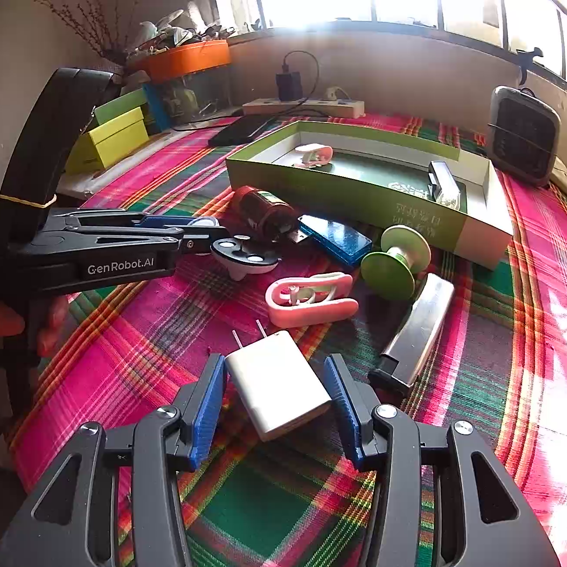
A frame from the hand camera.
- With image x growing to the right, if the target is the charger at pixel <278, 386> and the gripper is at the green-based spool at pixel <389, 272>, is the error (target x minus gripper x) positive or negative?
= negative
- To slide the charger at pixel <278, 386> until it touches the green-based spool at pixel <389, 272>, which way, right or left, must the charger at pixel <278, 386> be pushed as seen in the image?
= right
